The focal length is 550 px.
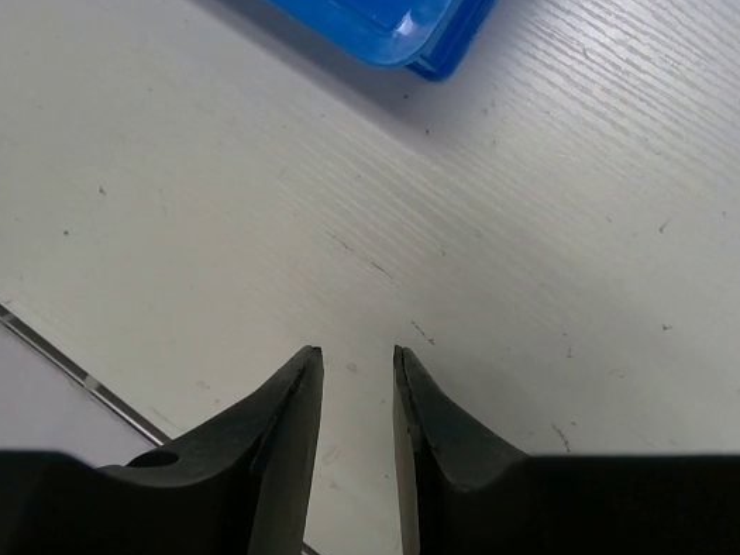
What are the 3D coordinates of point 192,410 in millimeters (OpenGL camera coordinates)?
(-98, -73, -302)

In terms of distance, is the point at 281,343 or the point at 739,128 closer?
the point at 739,128

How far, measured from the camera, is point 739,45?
0.640 feet

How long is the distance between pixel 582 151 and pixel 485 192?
41mm

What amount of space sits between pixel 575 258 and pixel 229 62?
0.571 ft

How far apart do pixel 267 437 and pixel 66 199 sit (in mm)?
261

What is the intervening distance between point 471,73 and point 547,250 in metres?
0.08

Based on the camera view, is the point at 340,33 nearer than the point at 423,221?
Yes

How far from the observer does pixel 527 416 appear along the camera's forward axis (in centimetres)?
24.8

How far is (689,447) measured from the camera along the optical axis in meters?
0.23

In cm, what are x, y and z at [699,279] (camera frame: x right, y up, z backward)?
(13.1, -0.1, -21.5)

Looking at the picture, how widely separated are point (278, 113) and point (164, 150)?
0.06 metres

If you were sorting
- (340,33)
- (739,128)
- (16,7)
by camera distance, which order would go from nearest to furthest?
(340,33) < (739,128) < (16,7)

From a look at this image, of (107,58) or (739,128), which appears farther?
(107,58)

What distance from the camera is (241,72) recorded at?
25.0 cm

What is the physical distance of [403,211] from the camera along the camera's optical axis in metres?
0.24

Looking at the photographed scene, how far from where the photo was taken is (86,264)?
29.9cm

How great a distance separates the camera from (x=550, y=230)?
0.23 meters

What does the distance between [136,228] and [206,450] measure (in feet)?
0.76

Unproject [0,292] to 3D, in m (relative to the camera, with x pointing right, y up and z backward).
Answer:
(-0.215, -0.009, -0.322)

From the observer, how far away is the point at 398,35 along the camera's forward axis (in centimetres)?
14.7

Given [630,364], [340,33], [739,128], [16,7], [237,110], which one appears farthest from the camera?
[16,7]

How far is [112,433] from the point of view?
1.051ft
